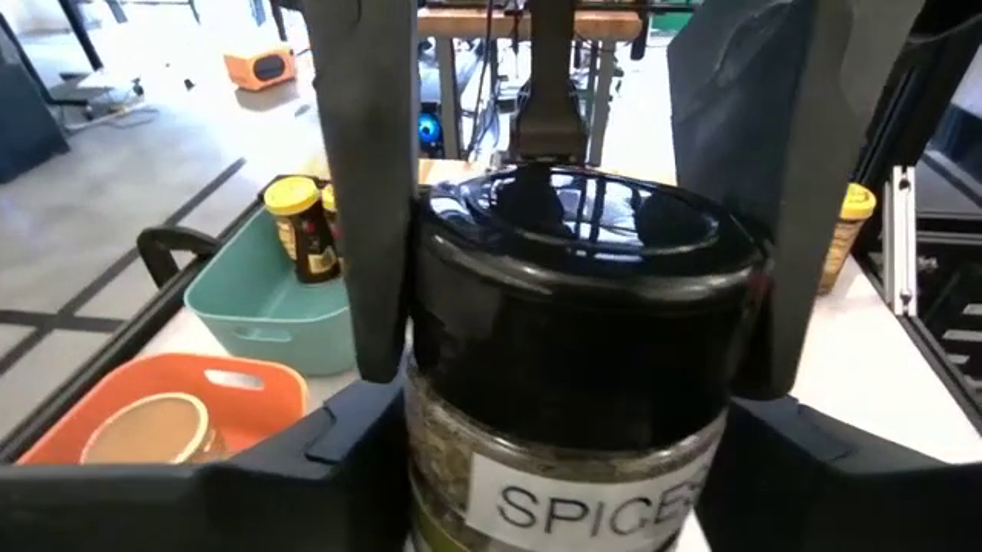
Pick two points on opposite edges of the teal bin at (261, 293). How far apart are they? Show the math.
Real size ≈ 16.2 cm
Edges: (217, 253), (345, 370)
Apparent size = √((345 − 217)² + (370 − 253)²) = 173 px
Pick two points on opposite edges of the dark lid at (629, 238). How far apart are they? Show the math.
Real size ≈ 4.2 cm
Edges: (424, 220), (761, 250)
Apparent size = √((761 − 424)² + (250 − 220)²) = 338 px
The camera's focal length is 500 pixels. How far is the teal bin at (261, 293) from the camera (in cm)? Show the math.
Distance = focal length × real size ÷ apparent size = 500 × 16.2 ÷ 173 = 46.8 cm
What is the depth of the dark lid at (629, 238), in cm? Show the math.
Distance = focal length × real size ÷ apparent size = 500 × 4.2 ÷ 338 = 6.2 cm
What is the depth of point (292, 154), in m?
2.84
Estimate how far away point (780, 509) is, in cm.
6.5
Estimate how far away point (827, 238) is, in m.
0.07
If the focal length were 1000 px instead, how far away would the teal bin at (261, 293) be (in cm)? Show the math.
Distance = focal length × real size ÷ apparent size = 1000 × 16.2 ÷ 173 = 93.6 cm
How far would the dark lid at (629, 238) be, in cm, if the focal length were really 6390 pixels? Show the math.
Distance = focal length × real size ÷ apparent size = 6390 × 4.2 ÷ 338 = 79.4 cm
